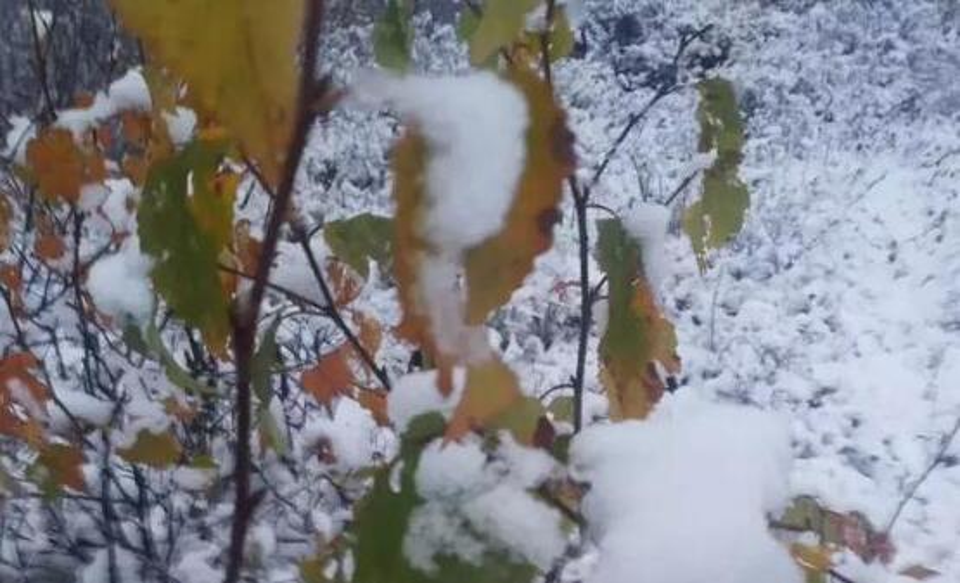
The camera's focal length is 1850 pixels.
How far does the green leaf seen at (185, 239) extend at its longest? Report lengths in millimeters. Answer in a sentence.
Measured along its longest side, the green leaf seen at (185, 239) is about 50 mm.
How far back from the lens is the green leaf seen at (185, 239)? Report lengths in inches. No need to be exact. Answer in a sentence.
In camera coordinates, the green leaf seen at (185, 239) has a depth of 18 in.
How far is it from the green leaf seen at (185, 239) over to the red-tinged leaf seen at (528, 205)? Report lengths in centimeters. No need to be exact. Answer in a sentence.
A string stretched from the green leaf seen at (185, 239) to the red-tinged leaf seen at (528, 205) would measure 13 cm.
